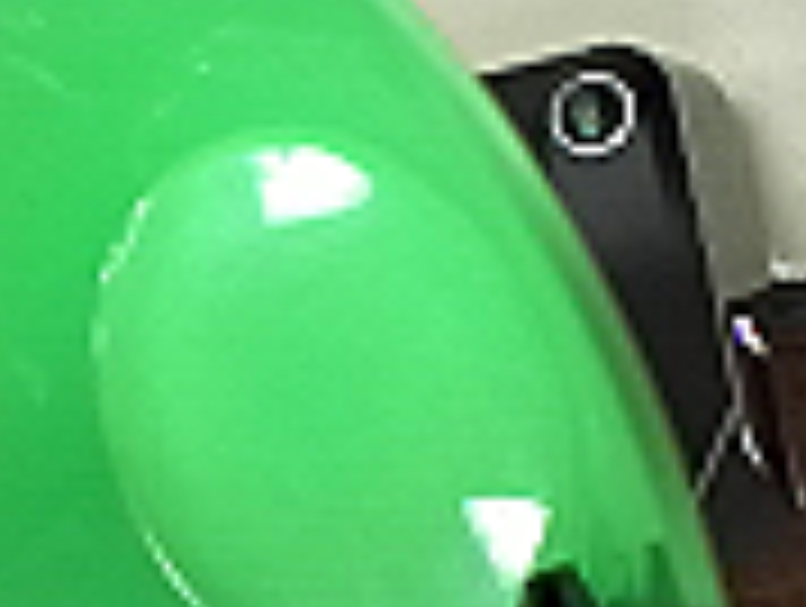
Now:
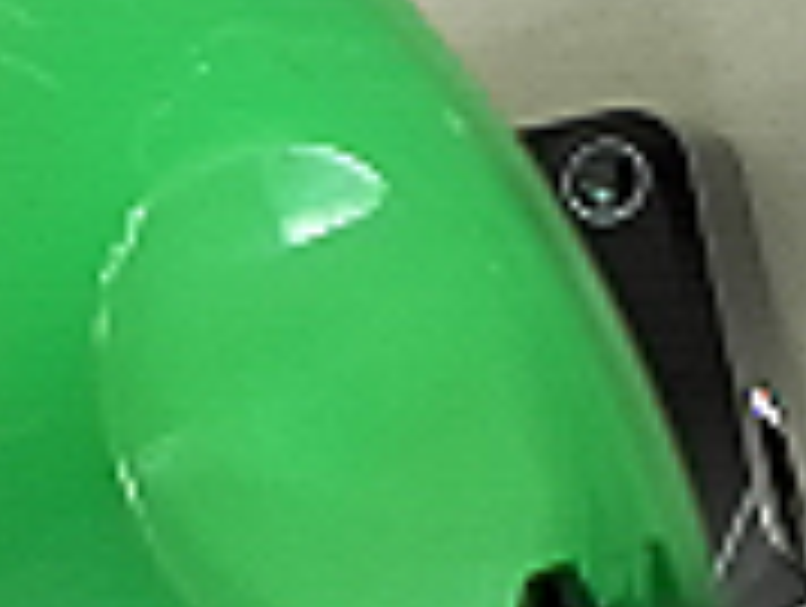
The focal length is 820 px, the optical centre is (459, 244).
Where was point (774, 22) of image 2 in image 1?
out of view
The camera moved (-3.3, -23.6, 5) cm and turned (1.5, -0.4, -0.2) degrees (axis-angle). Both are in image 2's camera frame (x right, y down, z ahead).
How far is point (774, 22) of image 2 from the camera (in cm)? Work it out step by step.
In image 1: out of view, so can't triangulate
Estimated depth ≈ 82.6 cm
